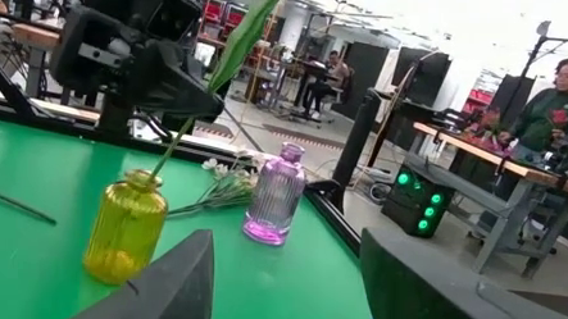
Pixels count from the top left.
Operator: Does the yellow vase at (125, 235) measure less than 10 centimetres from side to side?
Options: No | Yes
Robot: Yes
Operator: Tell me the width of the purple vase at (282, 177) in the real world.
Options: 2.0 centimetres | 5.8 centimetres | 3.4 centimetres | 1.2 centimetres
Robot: 5.8 centimetres
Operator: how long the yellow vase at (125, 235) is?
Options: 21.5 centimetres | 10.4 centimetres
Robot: 10.4 centimetres
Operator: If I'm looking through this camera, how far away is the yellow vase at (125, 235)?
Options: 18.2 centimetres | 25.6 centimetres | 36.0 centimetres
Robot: 36.0 centimetres
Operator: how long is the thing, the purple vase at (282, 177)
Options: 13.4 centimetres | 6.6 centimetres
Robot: 13.4 centimetres
